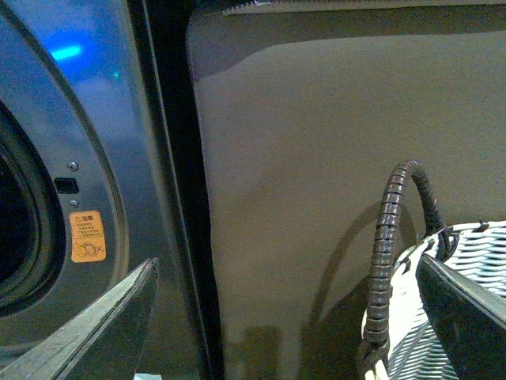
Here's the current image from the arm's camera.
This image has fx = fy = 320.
- Estimate how far the dark handle sits to the left or right of the gripper tips. (Unit: inches) Answer in a sentence.
- My estimate is 2.6 inches right.
- how far away is the dark handle from the camera in this shot
(Unit: inches) Tell me briefly.
- 6.8 inches from the camera.
